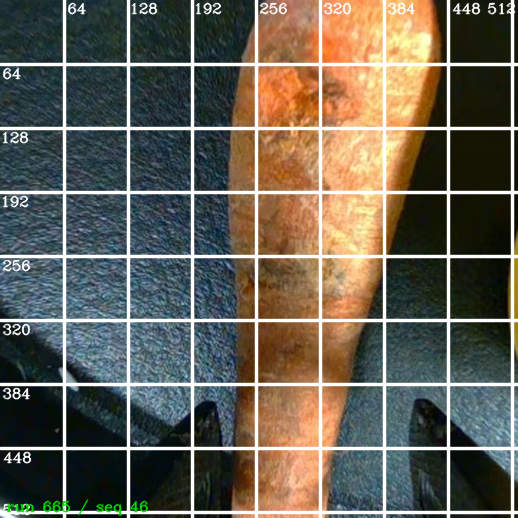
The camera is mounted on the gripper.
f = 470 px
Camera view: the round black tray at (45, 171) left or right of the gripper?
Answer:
Left.
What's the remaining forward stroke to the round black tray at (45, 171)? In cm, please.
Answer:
About 1.9 cm.
